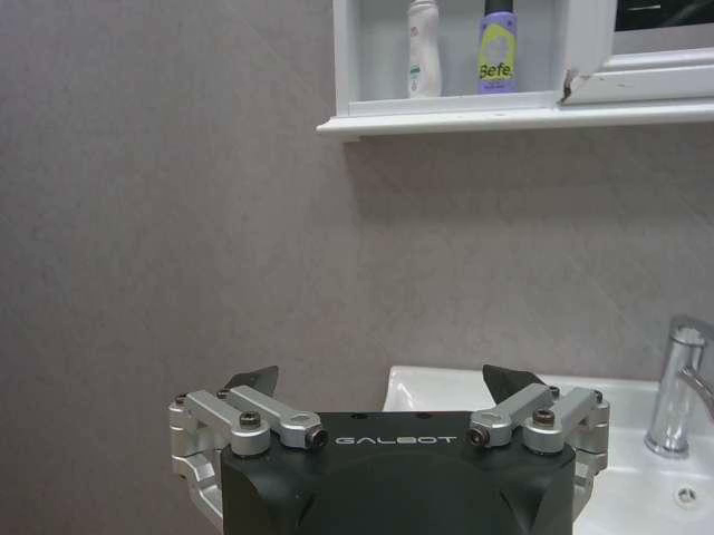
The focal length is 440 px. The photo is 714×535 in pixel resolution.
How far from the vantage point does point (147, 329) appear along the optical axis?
0.819 meters

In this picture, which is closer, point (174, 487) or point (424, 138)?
point (424, 138)

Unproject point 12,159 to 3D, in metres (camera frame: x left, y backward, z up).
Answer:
(0.643, -0.798, 0.210)

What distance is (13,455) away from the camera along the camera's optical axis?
3.139ft

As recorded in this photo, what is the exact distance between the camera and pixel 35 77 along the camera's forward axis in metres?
0.755

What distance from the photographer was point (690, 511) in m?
0.544

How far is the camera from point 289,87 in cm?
67.1

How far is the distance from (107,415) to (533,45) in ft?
3.302

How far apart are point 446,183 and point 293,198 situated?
0.243m

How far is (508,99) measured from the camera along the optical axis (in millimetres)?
517

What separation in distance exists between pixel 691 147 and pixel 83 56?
943 mm

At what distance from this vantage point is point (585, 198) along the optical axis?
2.016 feet

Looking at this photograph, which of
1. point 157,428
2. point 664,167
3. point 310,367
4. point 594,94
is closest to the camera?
point 594,94

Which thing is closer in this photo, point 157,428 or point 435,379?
point 435,379

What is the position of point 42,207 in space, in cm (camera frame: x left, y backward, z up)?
(59.4, -80.8, 12.2)

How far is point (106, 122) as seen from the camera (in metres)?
0.747

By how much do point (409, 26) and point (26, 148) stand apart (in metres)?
0.718

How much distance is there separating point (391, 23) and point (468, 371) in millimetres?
535

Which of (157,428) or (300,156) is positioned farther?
(157,428)

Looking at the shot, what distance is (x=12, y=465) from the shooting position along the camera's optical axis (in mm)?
964

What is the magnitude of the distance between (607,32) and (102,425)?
107.2 centimetres

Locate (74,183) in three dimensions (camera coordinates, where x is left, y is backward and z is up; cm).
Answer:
(52.0, -78.4, 16.3)

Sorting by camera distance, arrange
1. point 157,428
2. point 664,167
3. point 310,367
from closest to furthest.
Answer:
point 664,167 < point 310,367 < point 157,428
